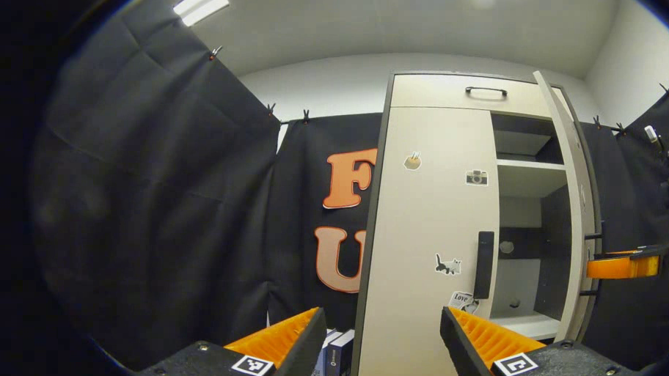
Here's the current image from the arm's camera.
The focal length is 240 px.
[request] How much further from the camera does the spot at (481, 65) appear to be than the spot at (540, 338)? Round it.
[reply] From the viewpoint, the spot at (481, 65) is farther than the spot at (540, 338) by approximately 137cm.
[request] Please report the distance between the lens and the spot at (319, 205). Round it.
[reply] Judging by eye, the spot at (319, 205) is 108cm from the camera.
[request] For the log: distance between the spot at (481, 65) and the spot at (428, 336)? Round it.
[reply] The spot at (481, 65) and the spot at (428, 336) sit about 242cm from each other.
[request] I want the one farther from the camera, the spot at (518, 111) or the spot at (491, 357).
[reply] Of the spot at (518, 111) and the spot at (491, 357), the more distant from the viewpoint is the spot at (518, 111).
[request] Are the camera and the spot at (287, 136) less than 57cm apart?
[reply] No.
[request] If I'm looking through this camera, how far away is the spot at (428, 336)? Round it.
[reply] The range from the camera to the spot at (428, 336) is 35cm.
